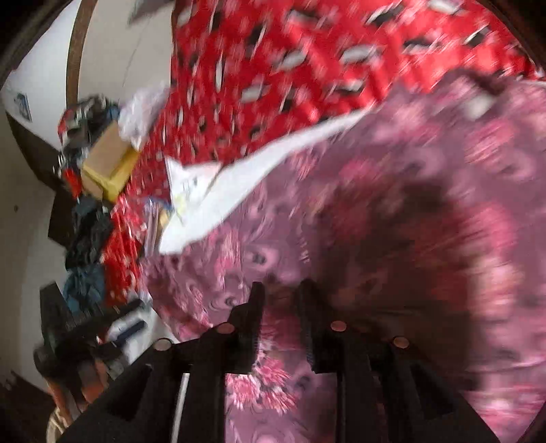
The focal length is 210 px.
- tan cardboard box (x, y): x=106, y=164
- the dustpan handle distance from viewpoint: no dustpan handle in this image
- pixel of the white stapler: white stapler not visible
